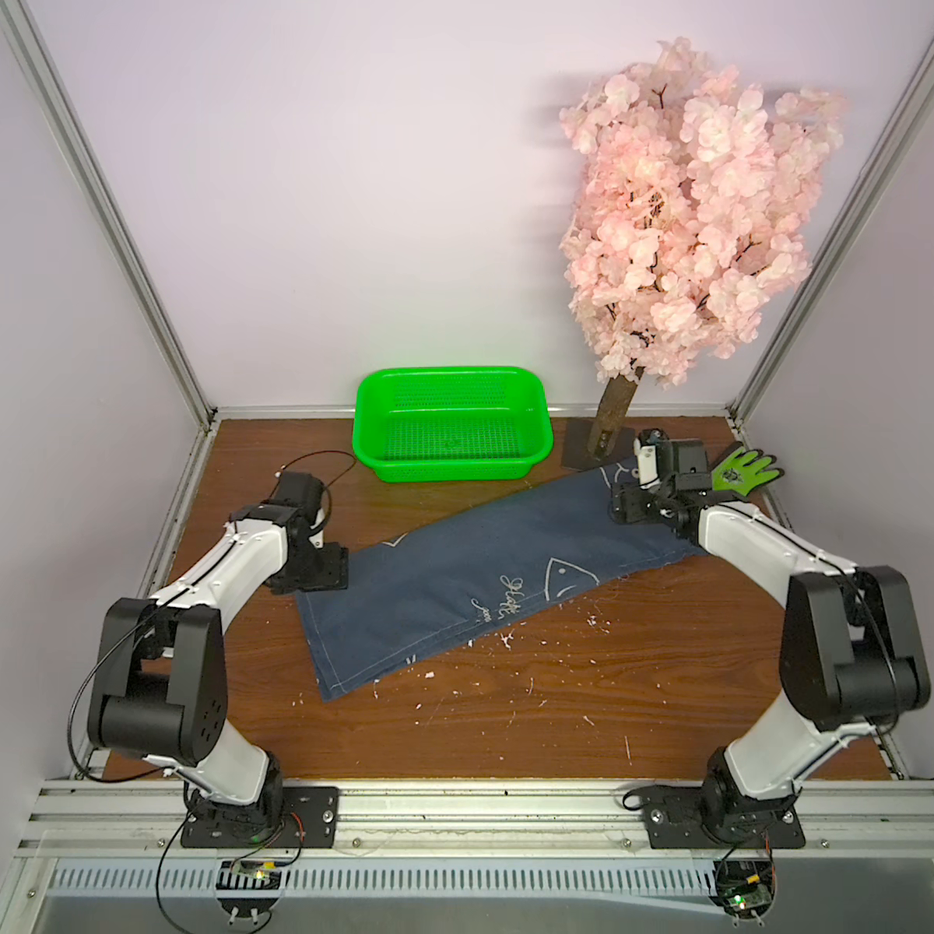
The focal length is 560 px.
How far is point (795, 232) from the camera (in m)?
0.767
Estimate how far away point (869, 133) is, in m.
0.833
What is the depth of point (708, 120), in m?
0.588
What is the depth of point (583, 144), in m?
0.716
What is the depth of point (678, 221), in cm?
72.5
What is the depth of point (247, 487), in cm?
113.1
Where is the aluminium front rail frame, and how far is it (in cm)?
(422, 819), 76.1 cm
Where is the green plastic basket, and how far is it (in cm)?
(420, 423), 121.1 cm
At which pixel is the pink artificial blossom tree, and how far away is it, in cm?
(696, 197), 68.4 cm
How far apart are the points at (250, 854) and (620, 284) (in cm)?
88.8
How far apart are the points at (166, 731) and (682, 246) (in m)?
0.792
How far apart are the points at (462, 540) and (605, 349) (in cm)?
40.6
